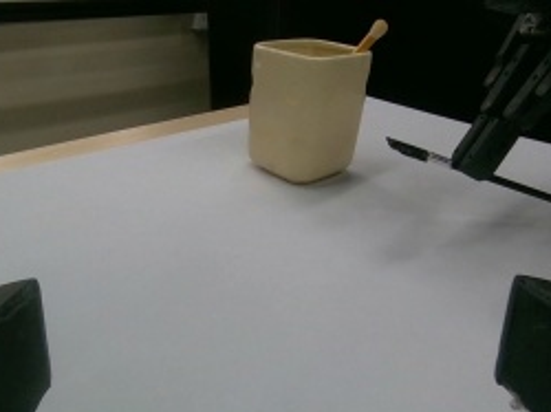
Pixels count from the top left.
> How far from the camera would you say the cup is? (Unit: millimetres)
378 millimetres
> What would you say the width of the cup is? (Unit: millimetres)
98 millimetres
